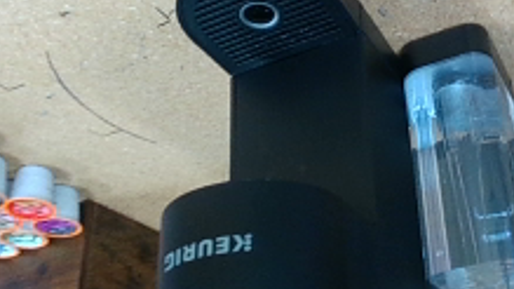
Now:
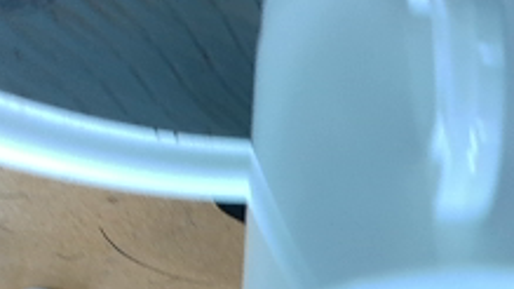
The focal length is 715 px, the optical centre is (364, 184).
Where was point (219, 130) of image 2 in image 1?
out of view
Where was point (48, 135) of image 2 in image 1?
out of view
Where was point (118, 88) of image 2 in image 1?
out of view
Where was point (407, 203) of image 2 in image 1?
out of view
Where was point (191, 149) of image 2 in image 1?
out of view
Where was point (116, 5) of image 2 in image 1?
out of view
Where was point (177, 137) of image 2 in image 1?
out of view
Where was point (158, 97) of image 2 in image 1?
out of view
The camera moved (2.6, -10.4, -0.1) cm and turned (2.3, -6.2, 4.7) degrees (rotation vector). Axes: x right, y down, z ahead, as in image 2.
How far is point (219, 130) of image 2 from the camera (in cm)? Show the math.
Same point in image 1: out of view, so can't triangulate
Estimated depth: about 20.5 cm
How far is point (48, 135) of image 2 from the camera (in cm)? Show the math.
Same point in image 1: out of view, so can't triangulate
Estimated depth: about 19.2 cm
